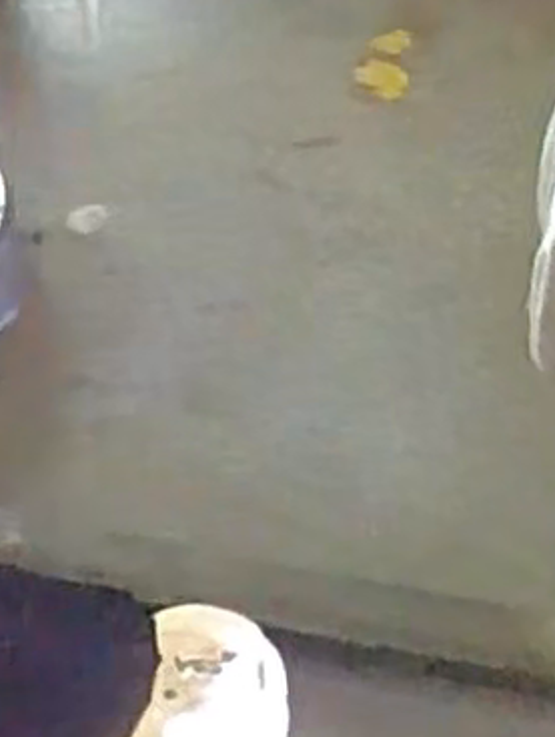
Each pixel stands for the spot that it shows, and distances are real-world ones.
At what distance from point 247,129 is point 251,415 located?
248 millimetres

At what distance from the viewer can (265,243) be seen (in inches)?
35.95

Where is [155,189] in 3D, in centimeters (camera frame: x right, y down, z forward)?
(-8.4, -12.4, 95.5)

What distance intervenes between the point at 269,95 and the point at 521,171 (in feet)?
0.706

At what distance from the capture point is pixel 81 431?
850mm

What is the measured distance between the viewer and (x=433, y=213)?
2.962 feet

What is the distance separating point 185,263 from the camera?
0.911 m

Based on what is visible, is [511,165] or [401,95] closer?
[511,165]

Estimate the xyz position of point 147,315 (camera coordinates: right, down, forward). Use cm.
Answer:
(-8.3, -3.4, 88.7)

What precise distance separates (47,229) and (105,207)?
4.2 cm

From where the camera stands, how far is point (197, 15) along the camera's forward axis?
1087 millimetres

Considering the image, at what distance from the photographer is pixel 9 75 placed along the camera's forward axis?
1.046m

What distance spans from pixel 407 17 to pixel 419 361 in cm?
33.4

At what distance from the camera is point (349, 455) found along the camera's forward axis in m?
0.826

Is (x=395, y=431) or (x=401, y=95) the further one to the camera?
(x=401, y=95)

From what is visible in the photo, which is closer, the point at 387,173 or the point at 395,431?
the point at 395,431

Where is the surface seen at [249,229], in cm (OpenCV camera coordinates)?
(-1.8, -9.4, 92.5)

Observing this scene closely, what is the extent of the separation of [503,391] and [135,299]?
0.246 meters

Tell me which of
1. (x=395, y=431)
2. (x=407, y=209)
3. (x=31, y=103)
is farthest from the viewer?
(x=31, y=103)

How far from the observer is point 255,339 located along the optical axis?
871mm

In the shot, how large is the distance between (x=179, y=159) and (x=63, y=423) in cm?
22.7

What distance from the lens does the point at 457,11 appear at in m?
1.037

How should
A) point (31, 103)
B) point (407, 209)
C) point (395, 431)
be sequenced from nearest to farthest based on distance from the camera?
point (395, 431) < point (407, 209) < point (31, 103)
